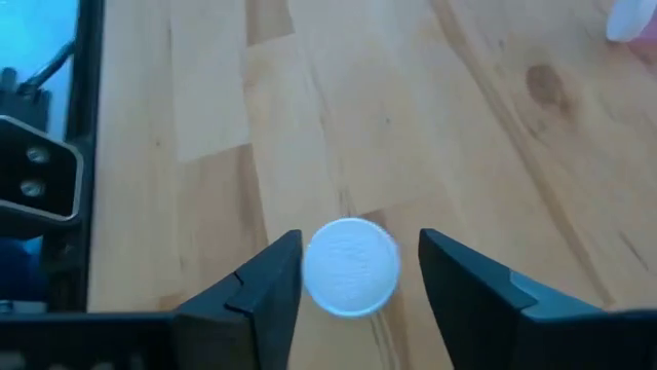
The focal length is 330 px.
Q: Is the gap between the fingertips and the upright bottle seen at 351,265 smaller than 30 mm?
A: Yep
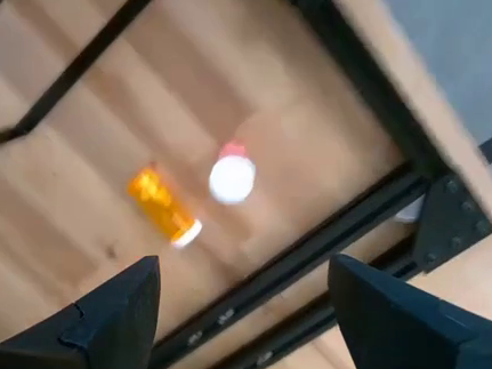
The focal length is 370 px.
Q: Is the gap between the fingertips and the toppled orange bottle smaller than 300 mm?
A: Yep
